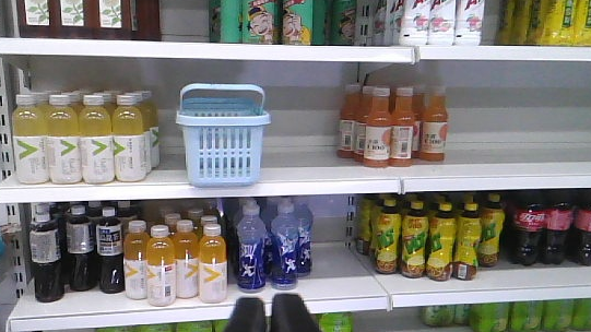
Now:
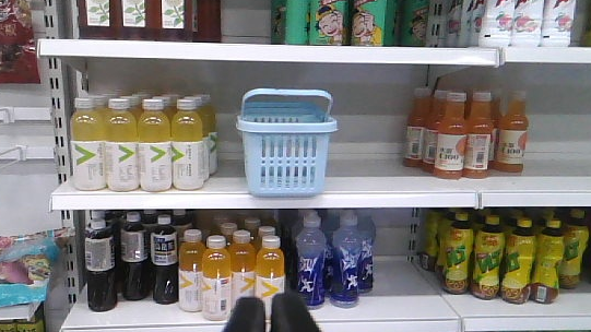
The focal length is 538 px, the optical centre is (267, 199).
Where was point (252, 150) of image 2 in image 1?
[191, 142]
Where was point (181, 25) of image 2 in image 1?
[119, 24]
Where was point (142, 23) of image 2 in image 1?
[80, 22]
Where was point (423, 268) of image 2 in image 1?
[359, 252]
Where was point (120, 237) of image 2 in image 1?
[66, 230]
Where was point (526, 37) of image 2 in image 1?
[440, 37]
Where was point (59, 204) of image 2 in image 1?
[3, 198]
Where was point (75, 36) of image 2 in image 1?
[16, 35]
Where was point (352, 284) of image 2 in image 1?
[290, 268]
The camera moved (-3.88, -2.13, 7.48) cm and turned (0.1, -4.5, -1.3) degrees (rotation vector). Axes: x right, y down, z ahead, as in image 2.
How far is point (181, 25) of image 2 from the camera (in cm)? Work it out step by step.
In image 1: (119, 24)
Lens distortion: small
With the camera's turn undone = (119, 24) rotated by (-0.1, 4.5, 1.3) degrees = (168, 25)
Parallax in x = 168 − 181 = -13 px
Pixels from centre = 168 − 267 = -99 px
Depth = (focal length × move right − pixels from centre × move ahead) / parallax = (538 × (-3.88) − (-99) × 7.48) / (-13) = (-2087.44 − (-740.52)) / (-13) = -1346.92 / (-13) = 103.6 cm
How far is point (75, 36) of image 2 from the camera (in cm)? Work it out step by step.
In image 1: (16, 35)
Lens distortion: small
With the camera's turn undone = (16, 35) rotated by (-0.1, 4.5, 1.3) degrees = (69, 36)
Parallax in x = 69 − 75 = -6 px, too small to triangulate
Estimated depth ≈ 136.0 cm
